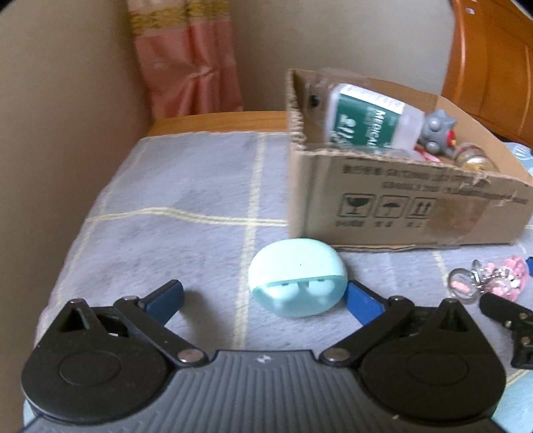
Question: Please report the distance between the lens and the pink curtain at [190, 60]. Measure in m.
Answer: That's 0.454 m.

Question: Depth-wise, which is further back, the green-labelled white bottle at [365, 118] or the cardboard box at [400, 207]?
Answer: The green-labelled white bottle is the farther one.

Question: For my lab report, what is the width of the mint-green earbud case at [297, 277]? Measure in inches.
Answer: Approximately 2.2 in.

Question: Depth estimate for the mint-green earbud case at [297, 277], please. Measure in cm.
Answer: The camera is 12.8 cm from the mint-green earbud case at [297, 277].

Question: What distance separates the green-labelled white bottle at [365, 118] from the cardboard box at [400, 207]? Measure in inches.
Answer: That's roughly 3.6 in.

